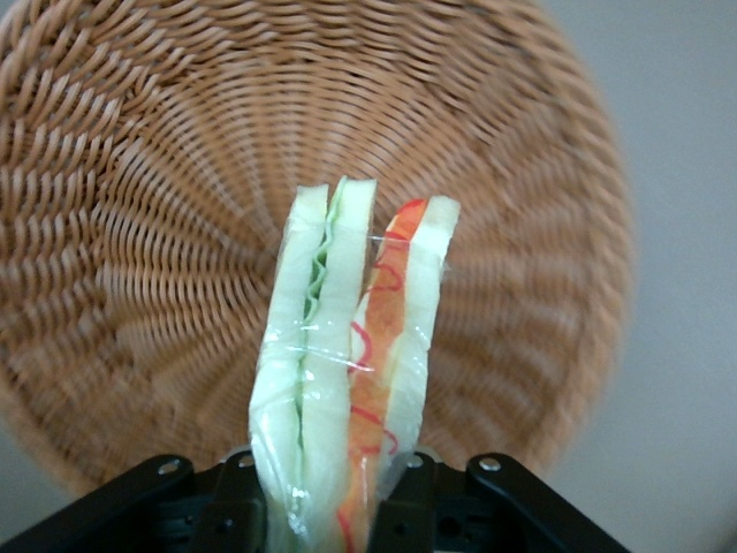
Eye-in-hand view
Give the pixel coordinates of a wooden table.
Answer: Not visible
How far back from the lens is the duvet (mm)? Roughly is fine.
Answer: Not found
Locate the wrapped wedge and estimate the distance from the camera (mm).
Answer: (347, 381), 120 mm
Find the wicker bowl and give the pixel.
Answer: (139, 207)
